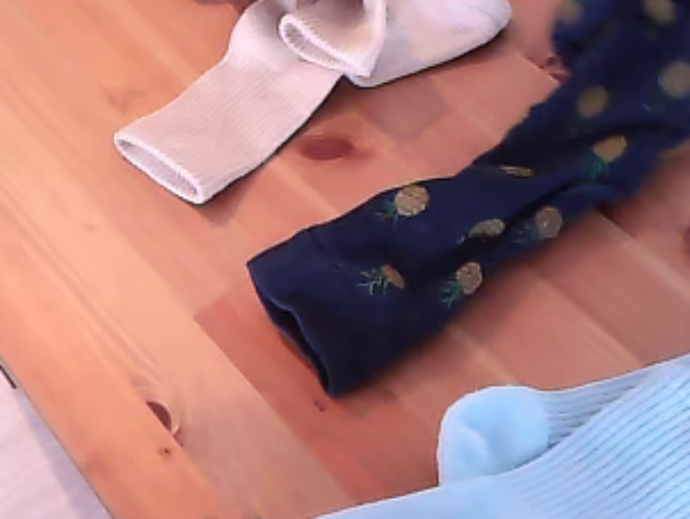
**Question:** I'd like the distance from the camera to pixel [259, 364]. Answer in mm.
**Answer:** 479

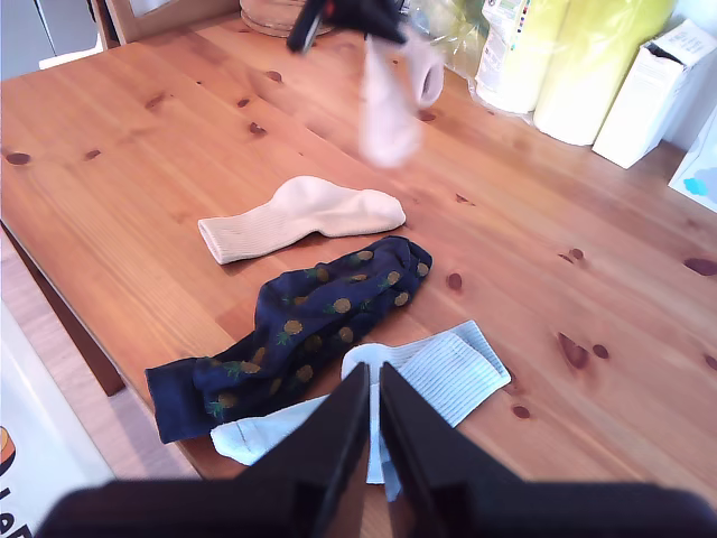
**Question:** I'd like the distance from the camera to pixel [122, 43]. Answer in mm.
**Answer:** 845

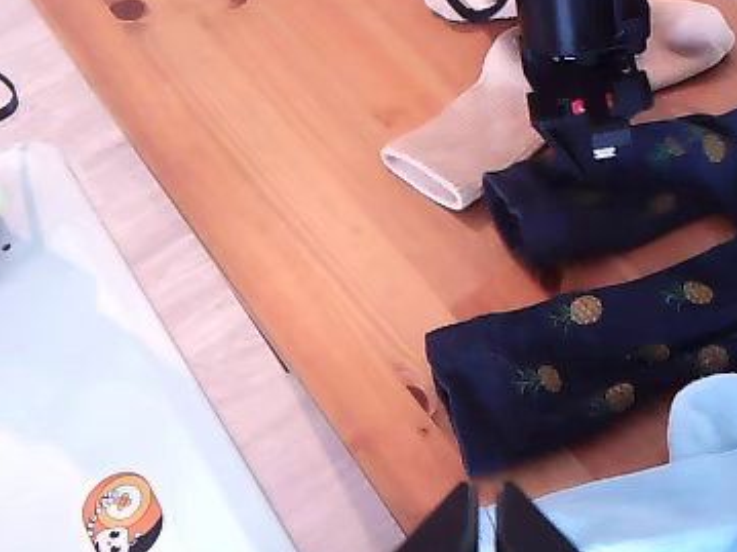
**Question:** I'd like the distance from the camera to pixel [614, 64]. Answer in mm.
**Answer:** 435

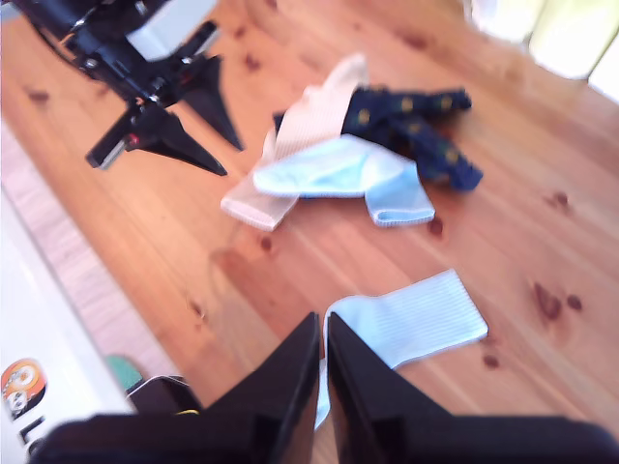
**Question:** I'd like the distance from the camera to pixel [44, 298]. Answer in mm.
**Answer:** 419

